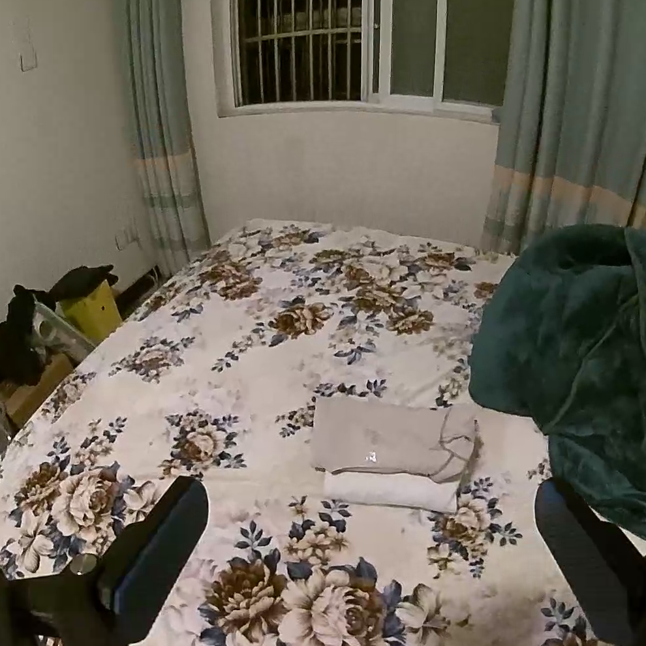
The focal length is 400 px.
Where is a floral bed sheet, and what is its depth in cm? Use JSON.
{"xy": [249, 335], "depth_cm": 101.5}
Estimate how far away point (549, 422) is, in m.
0.78
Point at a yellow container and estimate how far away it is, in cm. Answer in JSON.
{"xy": [88, 305], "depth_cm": 148.8}
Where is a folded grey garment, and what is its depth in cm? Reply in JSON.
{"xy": [392, 447], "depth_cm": 67.8}
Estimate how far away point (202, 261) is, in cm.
133.5
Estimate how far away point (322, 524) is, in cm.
65.6
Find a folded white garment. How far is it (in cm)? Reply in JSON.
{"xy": [389, 492], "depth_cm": 66.4}
